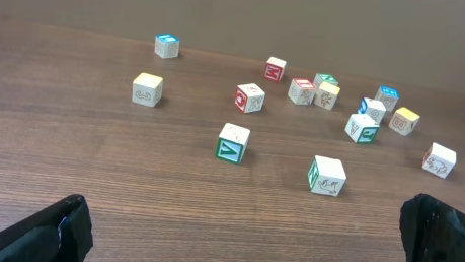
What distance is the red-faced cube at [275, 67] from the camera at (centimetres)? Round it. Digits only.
56
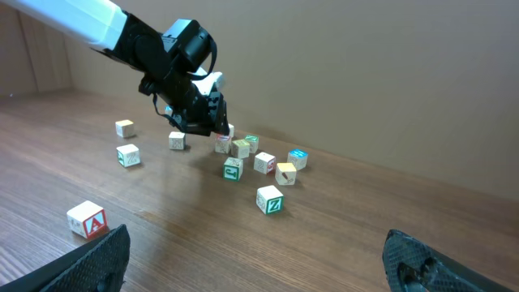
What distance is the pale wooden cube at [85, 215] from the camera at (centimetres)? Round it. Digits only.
32
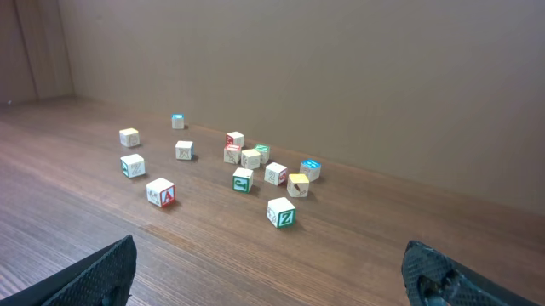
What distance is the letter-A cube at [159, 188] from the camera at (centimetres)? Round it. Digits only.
41
